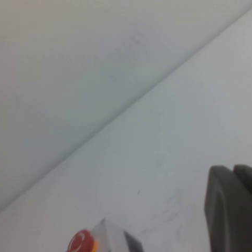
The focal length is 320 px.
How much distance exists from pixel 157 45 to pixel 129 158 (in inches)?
9.55

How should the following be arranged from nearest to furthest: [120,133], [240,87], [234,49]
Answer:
[240,87], [234,49], [120,133]

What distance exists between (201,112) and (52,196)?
0.383 m

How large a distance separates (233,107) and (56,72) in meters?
0.347

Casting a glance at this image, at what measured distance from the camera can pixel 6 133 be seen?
26.43 inches

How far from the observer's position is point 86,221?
1.692 ft

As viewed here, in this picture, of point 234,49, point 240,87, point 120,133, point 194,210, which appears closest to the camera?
point 194,210

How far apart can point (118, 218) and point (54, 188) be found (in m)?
0.300

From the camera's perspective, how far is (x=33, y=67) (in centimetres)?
61.3

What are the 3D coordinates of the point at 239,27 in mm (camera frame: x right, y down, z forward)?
(208, -181, 604)

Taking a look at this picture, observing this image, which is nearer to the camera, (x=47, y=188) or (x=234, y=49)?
(x=234, y=49)

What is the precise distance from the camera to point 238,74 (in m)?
0.497

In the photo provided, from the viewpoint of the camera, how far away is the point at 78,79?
2.112 ft

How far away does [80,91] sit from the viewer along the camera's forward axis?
2.157 ft

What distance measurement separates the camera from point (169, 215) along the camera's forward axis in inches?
15.48

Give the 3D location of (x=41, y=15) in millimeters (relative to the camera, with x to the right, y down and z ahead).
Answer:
(-152, -199, 569)

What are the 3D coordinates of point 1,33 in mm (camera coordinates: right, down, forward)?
(-225, -168, 570)

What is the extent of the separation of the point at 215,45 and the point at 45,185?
1.643 feet

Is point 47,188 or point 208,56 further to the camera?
point 47,188

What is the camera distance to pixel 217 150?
41.1 cm

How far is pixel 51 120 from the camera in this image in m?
0.678

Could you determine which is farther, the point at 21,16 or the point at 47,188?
the point at 47,188
